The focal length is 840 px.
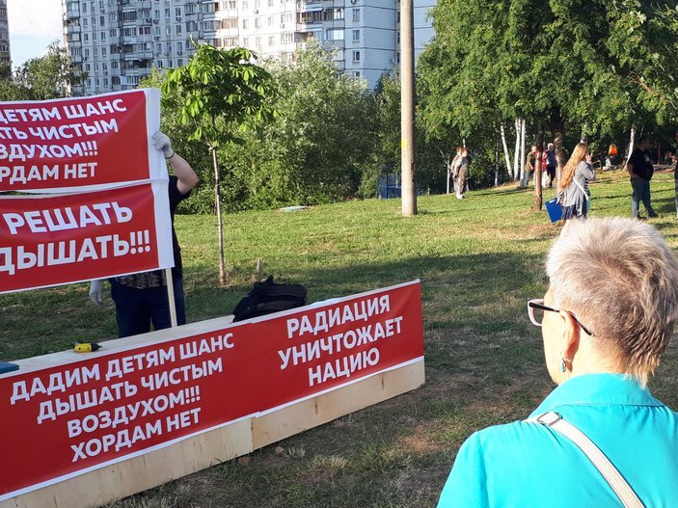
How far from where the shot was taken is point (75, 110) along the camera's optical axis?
597cm

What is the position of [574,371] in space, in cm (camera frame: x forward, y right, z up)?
(154, 44, -22)

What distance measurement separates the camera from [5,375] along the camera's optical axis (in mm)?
4343

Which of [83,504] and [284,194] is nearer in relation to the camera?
[83,504]

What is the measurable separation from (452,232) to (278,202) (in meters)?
22.8

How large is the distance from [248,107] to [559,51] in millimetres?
9012

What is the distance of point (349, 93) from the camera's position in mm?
47682

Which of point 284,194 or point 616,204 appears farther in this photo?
point 284,194

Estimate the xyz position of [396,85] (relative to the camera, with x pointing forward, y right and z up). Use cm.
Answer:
(5133, 354, 1019)

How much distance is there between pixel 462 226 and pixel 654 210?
5.20 meters

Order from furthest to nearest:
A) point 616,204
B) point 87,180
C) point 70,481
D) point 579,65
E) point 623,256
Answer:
point 616,204 → point 579,65 → point 87,180 → point 70,481 → point 623,256

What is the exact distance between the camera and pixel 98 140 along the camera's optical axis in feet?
19.5

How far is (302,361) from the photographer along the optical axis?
5.83m

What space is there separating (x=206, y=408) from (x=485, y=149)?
46.5 m

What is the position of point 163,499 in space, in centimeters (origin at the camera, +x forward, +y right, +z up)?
(476, -100, -141)

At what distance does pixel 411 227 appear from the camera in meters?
18.0

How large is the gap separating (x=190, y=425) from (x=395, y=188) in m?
52.4

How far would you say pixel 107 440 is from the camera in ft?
15.6

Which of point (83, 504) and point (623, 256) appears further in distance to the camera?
point (83, 504)

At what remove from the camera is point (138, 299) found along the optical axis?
6360 millimetres

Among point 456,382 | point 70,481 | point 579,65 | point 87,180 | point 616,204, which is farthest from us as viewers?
point 616,204

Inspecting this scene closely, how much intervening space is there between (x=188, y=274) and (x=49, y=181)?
22.4ft

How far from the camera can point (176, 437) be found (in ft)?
16.7
